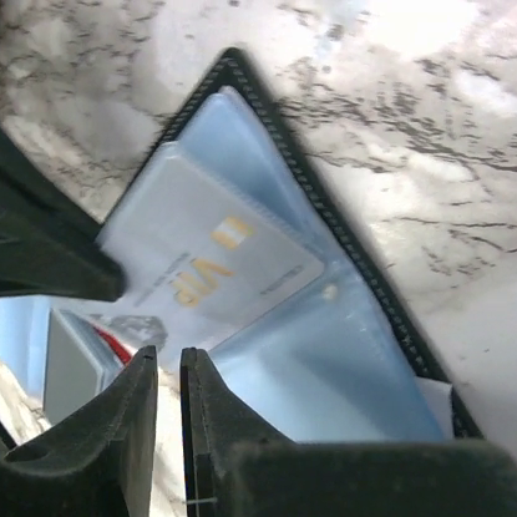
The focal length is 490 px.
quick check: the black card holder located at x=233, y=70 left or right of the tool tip right
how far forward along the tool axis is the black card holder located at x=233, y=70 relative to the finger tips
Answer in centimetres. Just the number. 6.5
